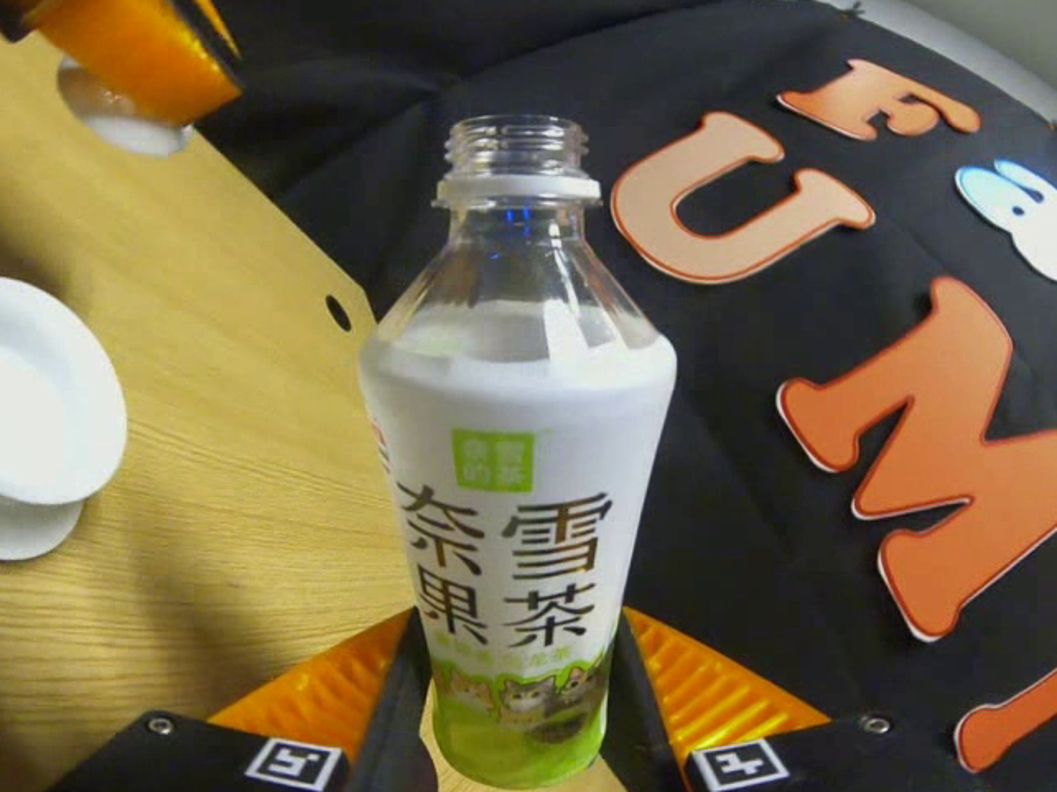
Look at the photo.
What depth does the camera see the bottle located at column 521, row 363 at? 7.6 cm
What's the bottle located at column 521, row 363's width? 4.9 cm
